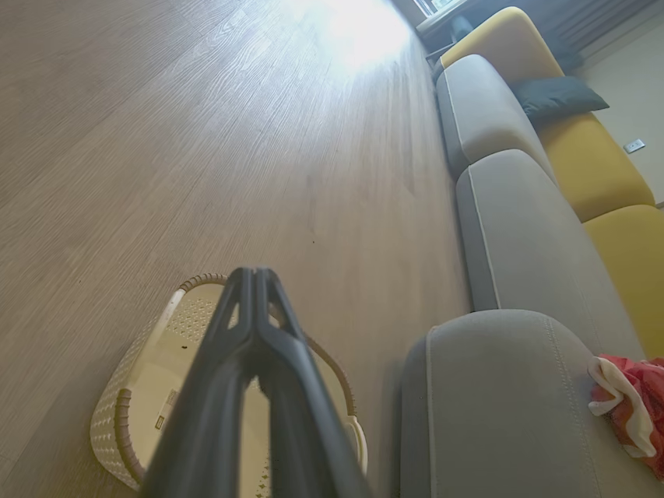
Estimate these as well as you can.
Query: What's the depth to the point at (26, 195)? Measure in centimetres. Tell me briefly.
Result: Maybe 44.0 cm.
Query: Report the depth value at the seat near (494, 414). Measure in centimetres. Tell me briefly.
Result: I'd estimate 66.3 cm.
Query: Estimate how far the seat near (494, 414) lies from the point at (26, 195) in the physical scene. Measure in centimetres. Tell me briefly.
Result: Around 77.2 cm.
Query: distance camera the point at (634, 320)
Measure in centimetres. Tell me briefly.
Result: The camera is 159.2 cm from the point at (634, 320).
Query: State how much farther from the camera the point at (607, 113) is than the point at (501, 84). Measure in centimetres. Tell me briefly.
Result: By about 38.8 cm.
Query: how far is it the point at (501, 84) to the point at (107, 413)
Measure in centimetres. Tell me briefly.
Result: That's roughly 264.6 cm.
